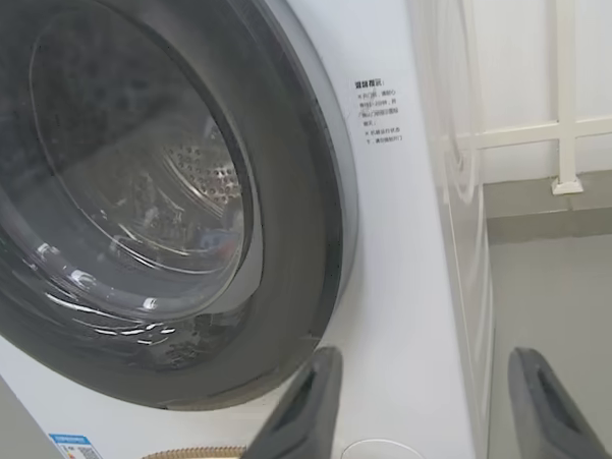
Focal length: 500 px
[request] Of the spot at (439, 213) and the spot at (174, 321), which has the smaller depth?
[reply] the spot at (439, 213)
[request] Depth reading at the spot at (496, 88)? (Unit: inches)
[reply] 41.9 inches
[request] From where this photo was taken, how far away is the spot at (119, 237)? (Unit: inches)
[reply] 21.8 inches
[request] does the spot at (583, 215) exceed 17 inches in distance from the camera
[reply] yes
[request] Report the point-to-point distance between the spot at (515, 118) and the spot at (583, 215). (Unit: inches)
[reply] 10.5 inches
